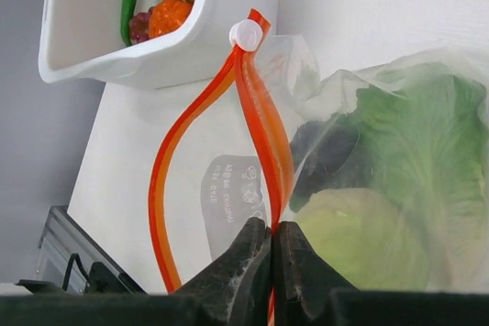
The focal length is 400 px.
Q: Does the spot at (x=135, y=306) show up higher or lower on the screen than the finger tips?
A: The spot at (x=135, y=306) is lower in the image.
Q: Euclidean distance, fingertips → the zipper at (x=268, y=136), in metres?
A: 0.033 metres in a straight line.
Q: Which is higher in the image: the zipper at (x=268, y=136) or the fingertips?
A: In the image, the zipper at (x=268, y=136) appears higher than the fingertips.
